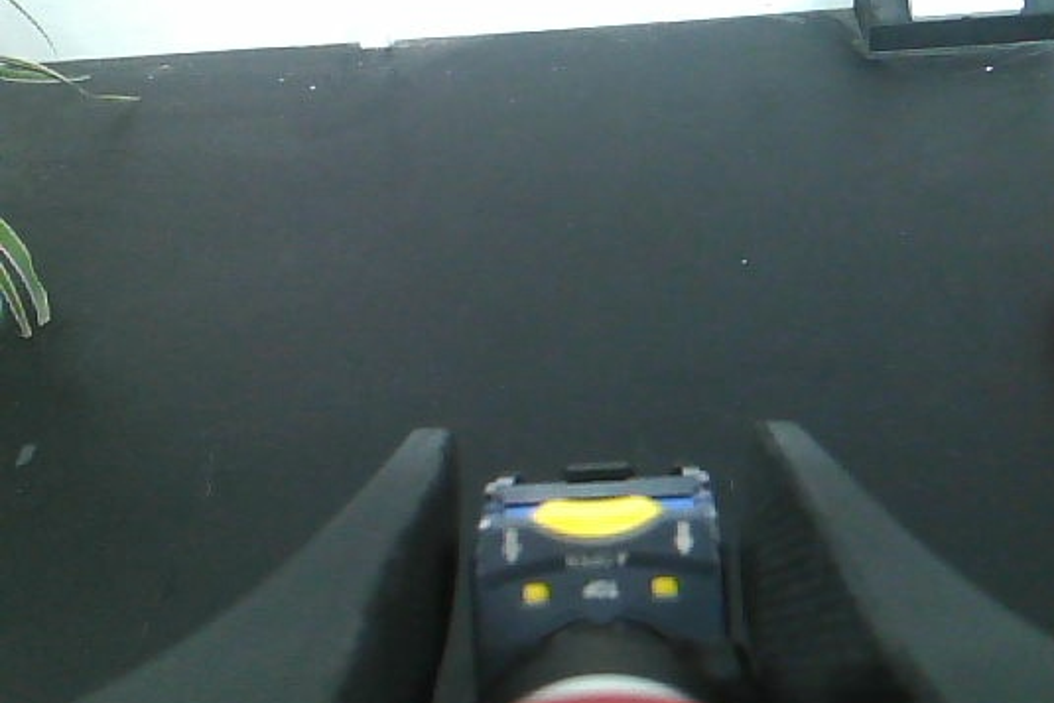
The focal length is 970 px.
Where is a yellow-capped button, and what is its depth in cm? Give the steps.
Position in the image: (566, 516)
Edges: (535, 520), (659, 514)
Apparent size = √((659 - 535)² + (520 - 514)²) = 124 px
True size ≈ 1.3 cm
Depth = focal length × true size / apparent size = 970 × 1.3 / 124 = 10.2 cm
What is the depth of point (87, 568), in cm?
45.9
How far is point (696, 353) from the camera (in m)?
0.534
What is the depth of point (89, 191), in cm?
73.5
